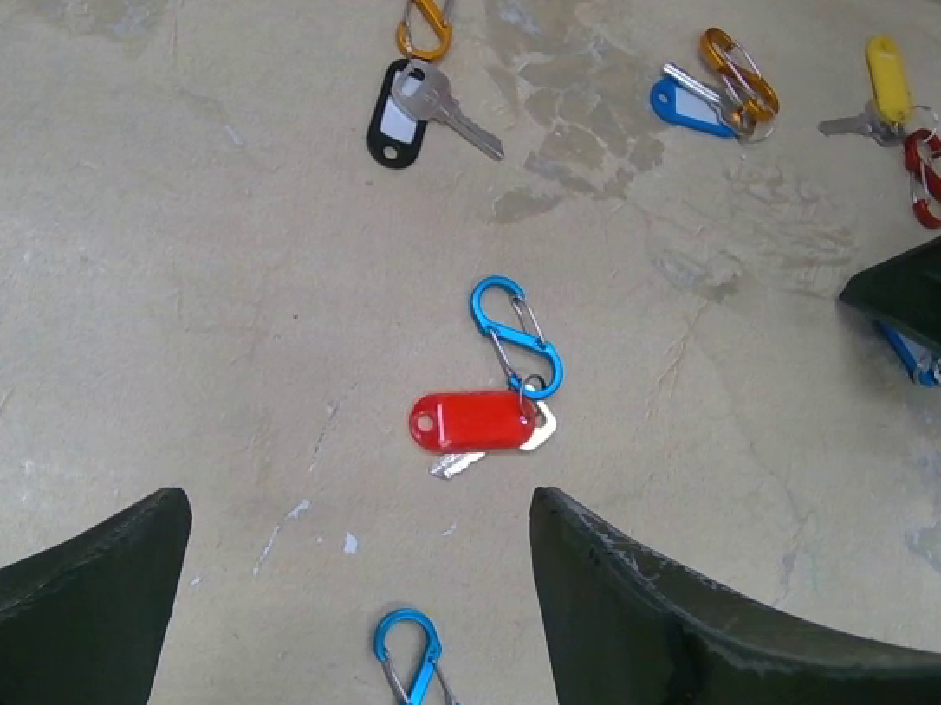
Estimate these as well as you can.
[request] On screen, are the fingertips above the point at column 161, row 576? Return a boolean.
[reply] True
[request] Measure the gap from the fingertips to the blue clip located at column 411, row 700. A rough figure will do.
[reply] approx 12cm
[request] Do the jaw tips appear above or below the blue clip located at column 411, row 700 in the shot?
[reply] Above
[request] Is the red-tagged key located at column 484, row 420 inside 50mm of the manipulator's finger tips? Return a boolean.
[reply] False
